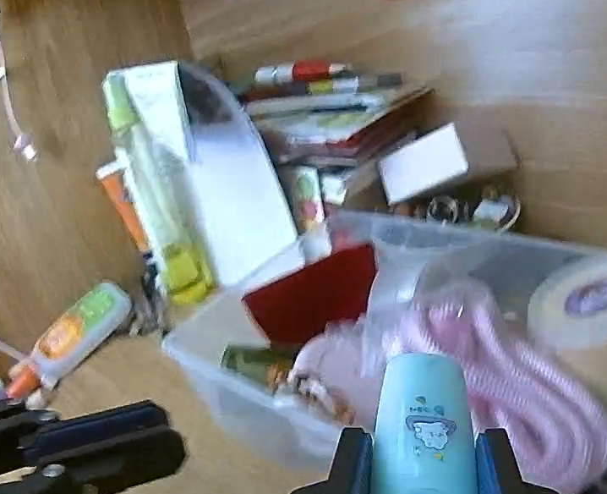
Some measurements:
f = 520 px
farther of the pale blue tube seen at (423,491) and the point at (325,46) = point at (325,46)
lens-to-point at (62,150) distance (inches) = 18.7
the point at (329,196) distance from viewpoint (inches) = 14.6
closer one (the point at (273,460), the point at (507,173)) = point at (273,460)
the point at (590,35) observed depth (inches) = 11.2
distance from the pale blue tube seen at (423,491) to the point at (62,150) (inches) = 19.1
